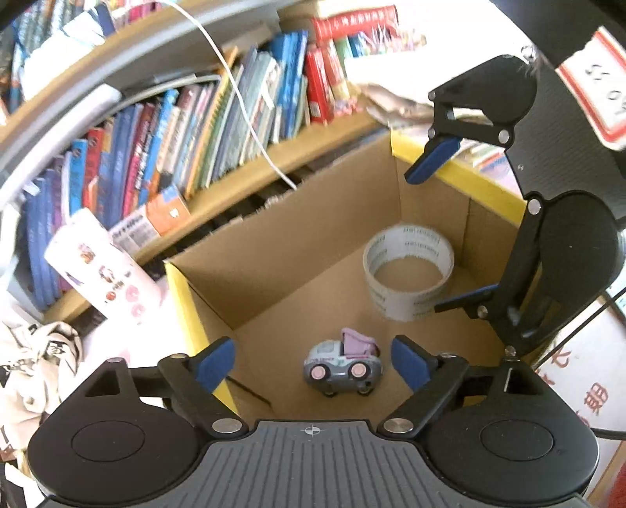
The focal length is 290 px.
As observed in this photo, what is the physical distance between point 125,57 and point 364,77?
0.363m

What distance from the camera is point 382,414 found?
0.215 metres

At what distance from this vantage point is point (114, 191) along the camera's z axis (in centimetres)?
36.5

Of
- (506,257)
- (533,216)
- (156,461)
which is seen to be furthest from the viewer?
(506,257)

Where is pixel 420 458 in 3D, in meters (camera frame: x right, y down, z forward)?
(0.021, 0.038, 0.048)

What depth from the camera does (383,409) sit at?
0.217 m

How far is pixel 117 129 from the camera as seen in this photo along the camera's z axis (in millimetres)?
316

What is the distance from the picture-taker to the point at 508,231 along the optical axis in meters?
0.187

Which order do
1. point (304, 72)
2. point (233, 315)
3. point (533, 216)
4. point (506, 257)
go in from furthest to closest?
point (304, 72)
point (233, 315)
point (506, 257)
point (533, 216)

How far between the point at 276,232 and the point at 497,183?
186 mm

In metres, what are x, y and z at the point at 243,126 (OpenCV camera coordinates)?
(-0.114, -0.231, 0.420)

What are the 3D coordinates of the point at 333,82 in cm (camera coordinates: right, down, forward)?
(3.4, -33.9, 45.0)

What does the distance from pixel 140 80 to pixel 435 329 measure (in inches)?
19.76

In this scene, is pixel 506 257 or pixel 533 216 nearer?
pixel 533 216

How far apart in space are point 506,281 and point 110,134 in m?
0.480

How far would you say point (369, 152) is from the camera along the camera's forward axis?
25.5cm

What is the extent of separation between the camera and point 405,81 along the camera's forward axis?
332 millimetres

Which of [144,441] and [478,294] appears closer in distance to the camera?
[144,441]

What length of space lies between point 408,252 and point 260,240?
0.153 metres

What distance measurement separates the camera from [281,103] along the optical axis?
439 millimetres

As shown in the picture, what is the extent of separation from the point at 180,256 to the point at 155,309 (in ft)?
0.589

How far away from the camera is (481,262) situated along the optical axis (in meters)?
0.238

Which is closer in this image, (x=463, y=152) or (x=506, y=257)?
(x=506, y=257)
